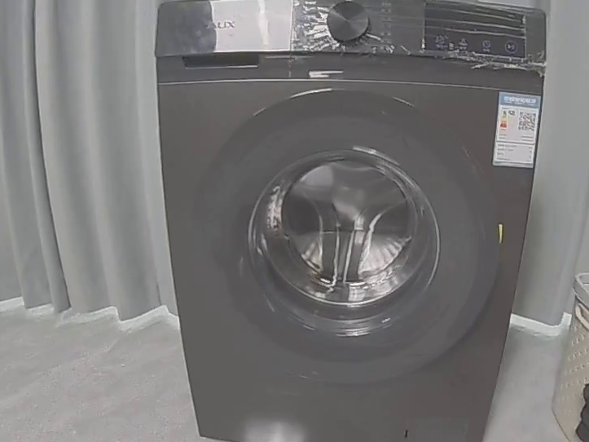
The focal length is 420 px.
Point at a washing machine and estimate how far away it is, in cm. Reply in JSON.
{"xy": [347, 148], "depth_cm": 59.3}
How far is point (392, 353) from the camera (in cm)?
67.9
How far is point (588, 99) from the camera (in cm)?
106.1
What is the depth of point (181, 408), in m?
0.922
